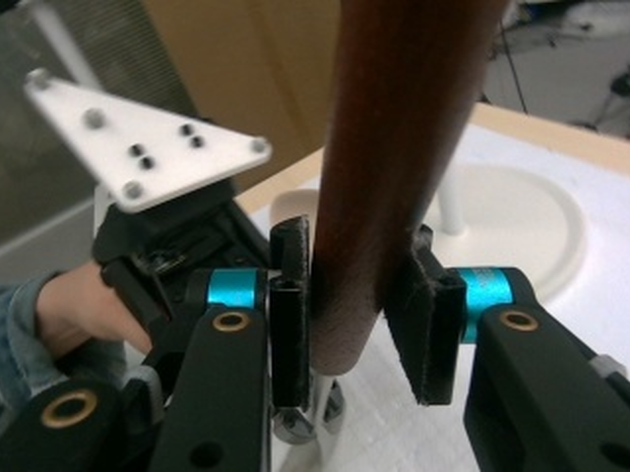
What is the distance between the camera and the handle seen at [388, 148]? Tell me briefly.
The camera depth at the handle seen at [388, 148] is 62mm.
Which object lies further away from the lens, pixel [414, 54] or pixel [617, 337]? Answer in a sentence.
Of pixel [414, 54] and pixel [617, 337], the one sitting further away is pixel [617, 337].
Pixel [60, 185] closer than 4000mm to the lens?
Yes
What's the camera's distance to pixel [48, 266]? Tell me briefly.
In camera coordinates, pixel [48, 266] has a depth of 2098mm.
